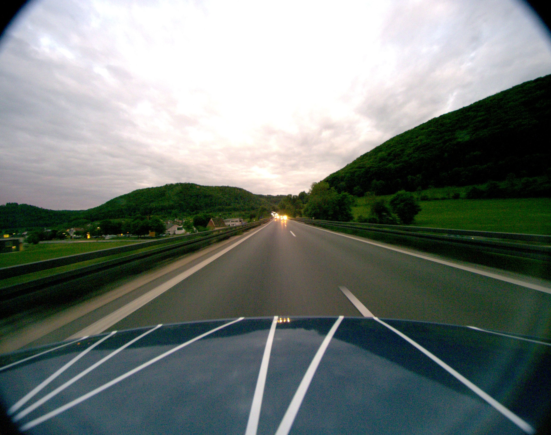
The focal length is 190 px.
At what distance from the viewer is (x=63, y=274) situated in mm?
3621

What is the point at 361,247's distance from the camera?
34.2ft

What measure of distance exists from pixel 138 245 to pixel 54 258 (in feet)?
88.3

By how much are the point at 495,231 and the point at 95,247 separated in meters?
132

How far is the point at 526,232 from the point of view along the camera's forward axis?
139ft

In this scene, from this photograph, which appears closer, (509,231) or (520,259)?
(520,259)

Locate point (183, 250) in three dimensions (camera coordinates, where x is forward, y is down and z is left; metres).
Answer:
(7.82, 1.23, 3.77)

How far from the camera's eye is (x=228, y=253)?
9423 millimetres

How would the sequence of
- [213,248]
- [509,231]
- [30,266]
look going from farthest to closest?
[509,231], [30,266], [213,248]

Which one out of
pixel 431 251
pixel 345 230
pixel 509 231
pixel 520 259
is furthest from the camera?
pixel 509 231

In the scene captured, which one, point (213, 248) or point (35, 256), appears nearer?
point (213, 248)

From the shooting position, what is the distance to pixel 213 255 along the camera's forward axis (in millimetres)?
9063

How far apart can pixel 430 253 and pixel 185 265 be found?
9.70 meters

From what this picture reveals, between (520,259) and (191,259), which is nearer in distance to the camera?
(520,259)

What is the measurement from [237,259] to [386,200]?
3197 inches

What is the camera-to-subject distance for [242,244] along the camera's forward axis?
12.5m

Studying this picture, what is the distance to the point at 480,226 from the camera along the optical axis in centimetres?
6362

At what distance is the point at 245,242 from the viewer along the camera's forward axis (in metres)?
13.4

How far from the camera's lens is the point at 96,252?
57.8 metres

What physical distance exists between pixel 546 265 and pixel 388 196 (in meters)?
80.4

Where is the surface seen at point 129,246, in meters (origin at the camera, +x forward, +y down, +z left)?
(73.90, 10.11, 56.15)

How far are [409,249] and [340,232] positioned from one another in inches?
396

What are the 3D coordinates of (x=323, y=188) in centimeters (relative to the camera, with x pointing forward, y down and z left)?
(6549, -1041, -1573)
